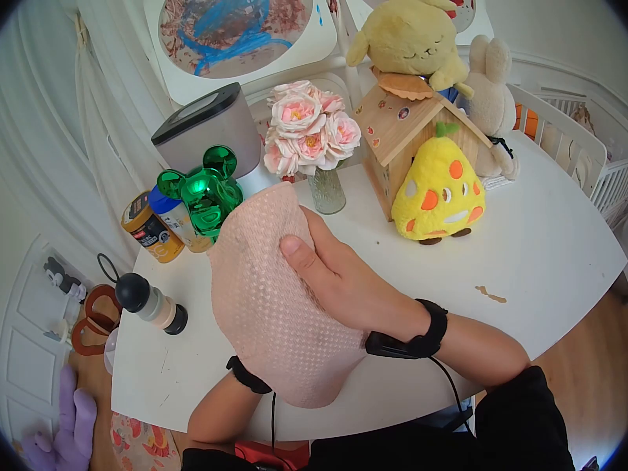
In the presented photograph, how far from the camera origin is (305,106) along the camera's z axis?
357mm

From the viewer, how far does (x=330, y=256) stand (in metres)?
0.22

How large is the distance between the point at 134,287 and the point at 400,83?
0.58m

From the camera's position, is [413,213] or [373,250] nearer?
[413,213]

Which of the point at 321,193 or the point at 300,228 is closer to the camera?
the point at 300,228

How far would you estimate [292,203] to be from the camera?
0.22 meters

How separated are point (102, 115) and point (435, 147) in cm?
116.3

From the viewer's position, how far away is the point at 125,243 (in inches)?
37.18

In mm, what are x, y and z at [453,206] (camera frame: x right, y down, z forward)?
(234, -48, 357)

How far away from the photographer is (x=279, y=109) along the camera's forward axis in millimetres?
357

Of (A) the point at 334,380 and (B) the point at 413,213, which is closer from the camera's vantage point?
(A) the point at 334,380

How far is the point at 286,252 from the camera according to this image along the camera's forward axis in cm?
20.7

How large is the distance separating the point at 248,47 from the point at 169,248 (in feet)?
1.83

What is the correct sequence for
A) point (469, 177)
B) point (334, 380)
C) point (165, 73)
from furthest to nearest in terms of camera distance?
point (165, 73), point (469, 177), point (334, 380)

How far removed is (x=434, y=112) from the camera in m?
0.31

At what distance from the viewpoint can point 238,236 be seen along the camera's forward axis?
0.670 ft

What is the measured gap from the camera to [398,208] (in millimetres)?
403

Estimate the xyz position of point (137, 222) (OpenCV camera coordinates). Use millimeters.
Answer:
(-434, -29, 479)

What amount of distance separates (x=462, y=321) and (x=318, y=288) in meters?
0.16

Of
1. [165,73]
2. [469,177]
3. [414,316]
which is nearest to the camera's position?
[414,316]

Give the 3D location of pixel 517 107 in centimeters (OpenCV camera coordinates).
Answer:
(76.4, -47.1, 56.1)

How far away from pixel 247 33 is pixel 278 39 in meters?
0.08

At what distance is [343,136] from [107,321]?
232.3 centimetres
